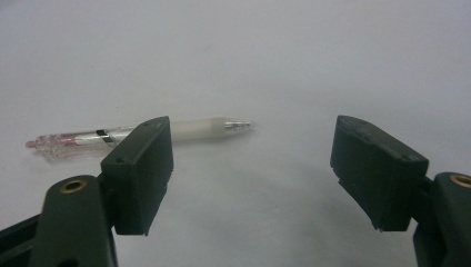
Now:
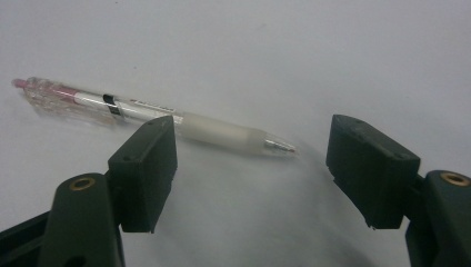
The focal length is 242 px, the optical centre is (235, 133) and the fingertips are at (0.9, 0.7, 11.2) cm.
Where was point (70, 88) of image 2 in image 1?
[70, 134]
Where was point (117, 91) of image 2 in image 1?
[105, 126]
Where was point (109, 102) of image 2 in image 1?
[102, 134]
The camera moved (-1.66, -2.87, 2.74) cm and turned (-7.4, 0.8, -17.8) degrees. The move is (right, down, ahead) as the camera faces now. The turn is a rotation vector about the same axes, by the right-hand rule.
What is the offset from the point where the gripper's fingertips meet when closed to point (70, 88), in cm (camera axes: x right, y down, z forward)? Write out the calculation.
Same point in image 1: (70, 134)
Lens distortion: small
Corrected for the turn = (70, 134) rotated by (7.4, -0.8, 17.8) degrees = (74, 50)
Disparity in y = 50 - 88 = -38 px
Pixels from centre = 50 - 133 = -83 px
Depth = (focal length × move down - pixels from centre × move ahead) / disparity = (242 × (-2.87) - (-83) × 2.74) / (-38) = (-694.54 - (-227.42)) / (-38) = -467.12 / (-38) = 12.3 cm
Right of the camera = (x - centre x) × depth / focal length = (70 - 235) × 12.3 / 242 = -8.4 cm
Down from the camera = (y - centre y) × depth / focal length = (88 - 133) × 12.3 / 242 = -2.3 cm
From the fingertips = (right, down, depth) - fingertips = (-8.4, -2.3, 12.3) - (0.9, 0.7, 11.2) = (-9.3, -3.0, 1.1) cm
Would the fingertips close on that exact spot? no
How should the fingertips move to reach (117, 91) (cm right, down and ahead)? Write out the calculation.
Same point in image 1: (105, 126)
Lens distortion: small
Corrected for the turn = (105, 126) rotated by (7.4, -0.8, 17.8) degrees = (111, 53)
Disparity in y = 53 - 91 = -38 px
Pixels from centre = 53 - 133 = -80 px
Depth = (focal length × move down - pixels from centre × move ahead) / disparity = (242 × (-2.87) - (-80) × 2.74) / (-38) = (-694.54 - (-219.2)) / (-38) = -475.34 / (-38) = 12.5 cm
Right of the camera = (x - centre x) × depth / focal length = (117 - 235) × 12.5 / 242 = -6.1 cm
Down from the camera = (y - centre y) × depth / focal length = (91 - 133) × 12.5 / 242 = -2.2 cm
From the fingertips = (right, down, depth) - fingertips = (-6.1, -2.2, 12.5) - (0.9, 0.7, 11.2) = (-7.0, -2.9, 1.3) cm
Would the fingertips close on that exact spot? no
